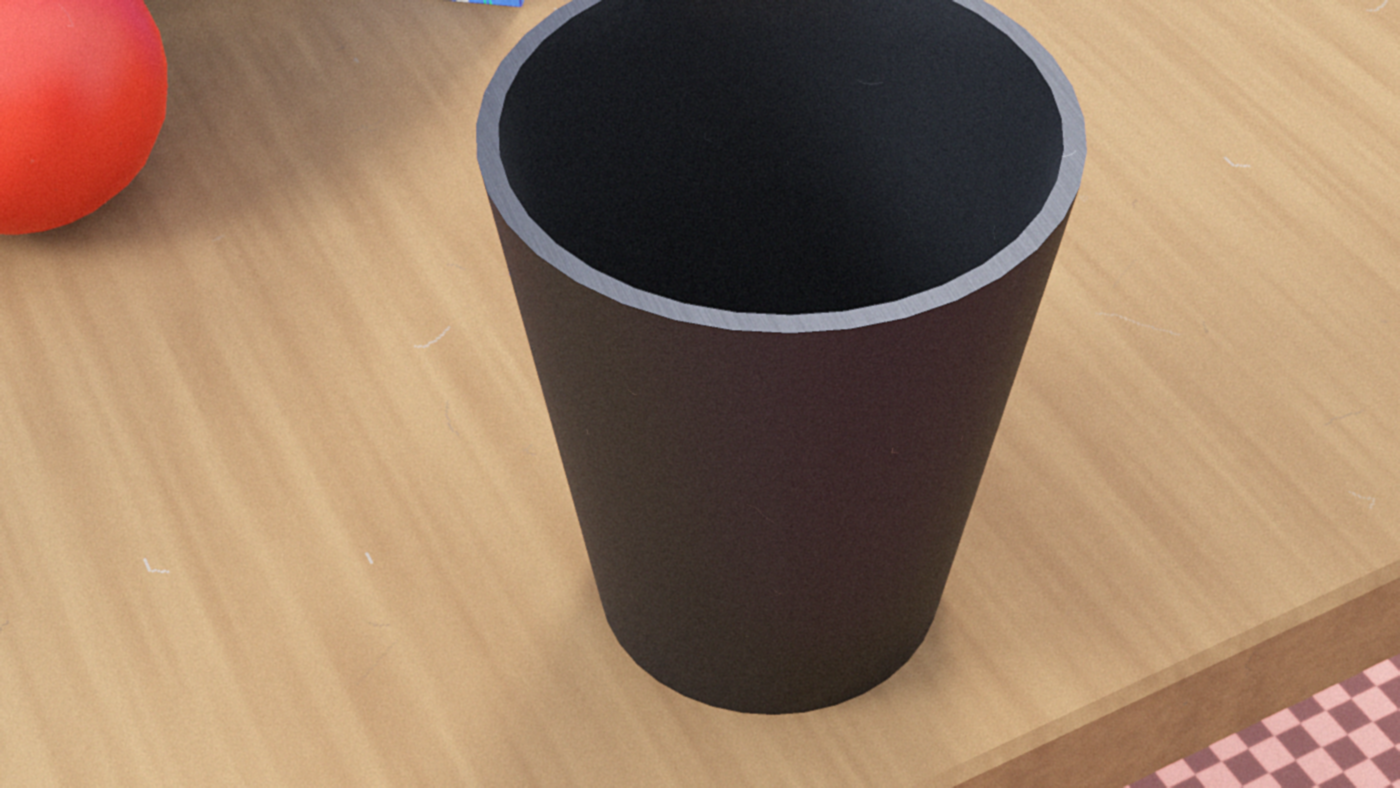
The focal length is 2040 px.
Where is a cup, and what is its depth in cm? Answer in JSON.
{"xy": [777, 196], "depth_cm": 32.3}
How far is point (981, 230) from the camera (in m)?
0.30
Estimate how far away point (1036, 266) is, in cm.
25.8
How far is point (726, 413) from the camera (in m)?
0.26
